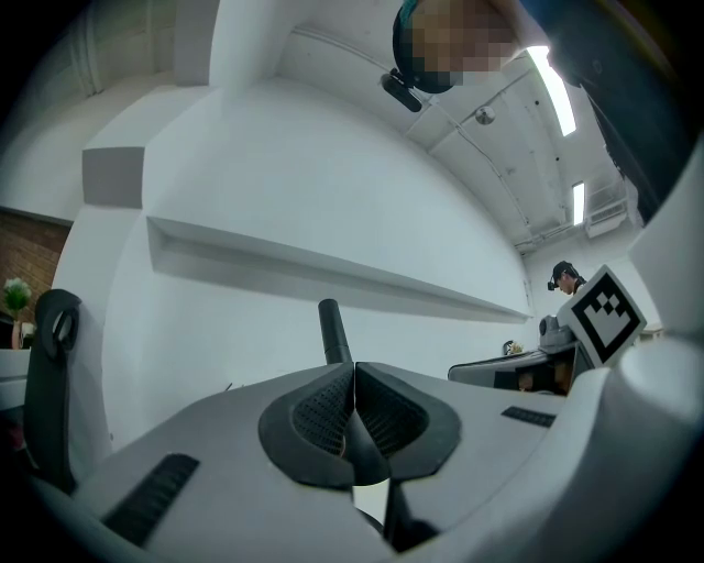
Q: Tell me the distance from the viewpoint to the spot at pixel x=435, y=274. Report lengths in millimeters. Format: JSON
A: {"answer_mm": 887}
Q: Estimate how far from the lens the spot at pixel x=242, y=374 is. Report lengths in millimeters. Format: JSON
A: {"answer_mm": 483}
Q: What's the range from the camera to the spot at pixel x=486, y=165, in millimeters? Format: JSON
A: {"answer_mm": 1401}
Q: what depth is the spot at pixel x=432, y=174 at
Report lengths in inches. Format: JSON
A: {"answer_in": 52.5}
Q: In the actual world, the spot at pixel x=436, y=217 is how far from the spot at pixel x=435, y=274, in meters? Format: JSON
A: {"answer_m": 0.490}
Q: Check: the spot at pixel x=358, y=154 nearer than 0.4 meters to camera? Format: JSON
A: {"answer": false}
